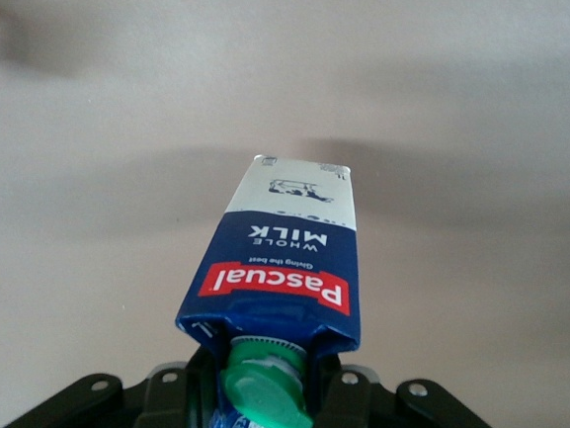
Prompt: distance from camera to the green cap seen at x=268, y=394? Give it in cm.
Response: approx. 12.9 cm

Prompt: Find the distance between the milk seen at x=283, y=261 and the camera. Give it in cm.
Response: approx. 15.7 cm

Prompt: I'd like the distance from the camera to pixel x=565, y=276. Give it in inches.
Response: approx. 18.5 in

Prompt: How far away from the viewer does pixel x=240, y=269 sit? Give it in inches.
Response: approx. 6.0 in

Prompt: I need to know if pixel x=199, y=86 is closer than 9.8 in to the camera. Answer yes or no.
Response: no

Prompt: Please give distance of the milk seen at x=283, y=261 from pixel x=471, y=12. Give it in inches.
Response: approx. 13.9 in

